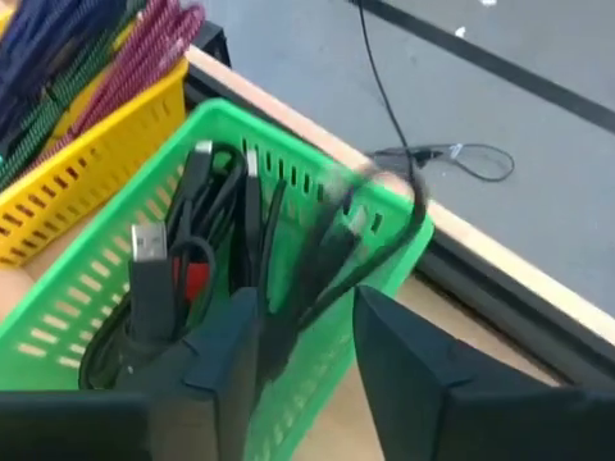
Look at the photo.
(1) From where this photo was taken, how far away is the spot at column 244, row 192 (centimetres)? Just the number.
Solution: 18
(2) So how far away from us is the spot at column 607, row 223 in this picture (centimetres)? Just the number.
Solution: 112
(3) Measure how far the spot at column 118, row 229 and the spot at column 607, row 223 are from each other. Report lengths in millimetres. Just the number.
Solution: 1262
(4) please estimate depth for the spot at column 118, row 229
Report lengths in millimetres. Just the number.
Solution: 170
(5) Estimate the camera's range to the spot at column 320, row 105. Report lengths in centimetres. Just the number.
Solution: 128
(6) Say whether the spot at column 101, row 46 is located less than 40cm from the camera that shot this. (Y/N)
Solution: Y.
